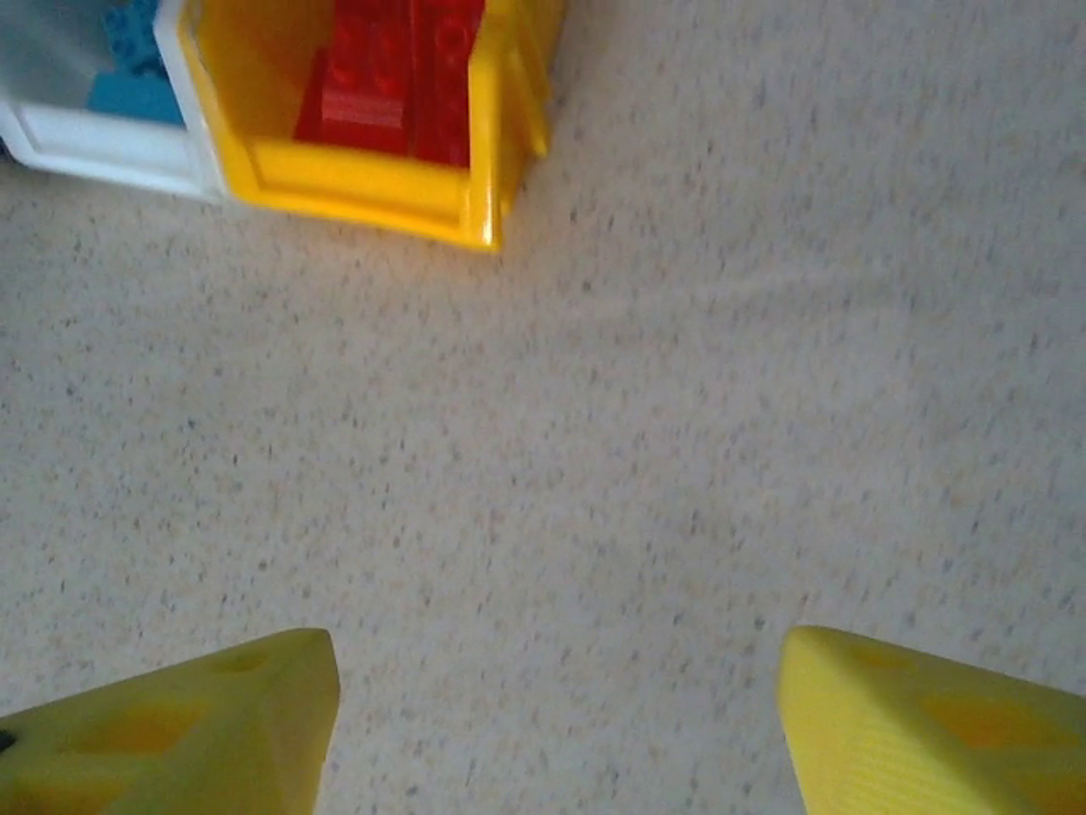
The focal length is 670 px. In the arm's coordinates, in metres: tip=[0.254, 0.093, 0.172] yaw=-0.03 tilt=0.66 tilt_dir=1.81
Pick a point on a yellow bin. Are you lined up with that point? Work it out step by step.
Yellow bin: pixel (246, 50)
Going straight down, the gripper lands at: (643, 579)
Gap right in the image: about -0.138 m
Gap up in the image: about 0.201 m
Image right, in the arm's axes = (cos(yaw), sin(yaw)) = (cos(-0.03), sin(-0.03)) = (1.000, -0.030)
Image up, in the arm's axes = (-sin(yaw), cos(yaw)) = (0.030, 1.000)
Move = gap right * image right + gap up * image up = -0.138 * (1.000, -0.030) + 0.201 * (0.030, 1.000) = (-0.132, 0.205) m
New position = tip + move = (0.254, 0.093) + (-0.132, 0.205) = (0.122, 0.298) m
Distance to move = sqrt((-0.132)^2 + 0.205^2) = 0.244 m
Lined up (within 0.02 m)? 0.244 >= 0.02, so no
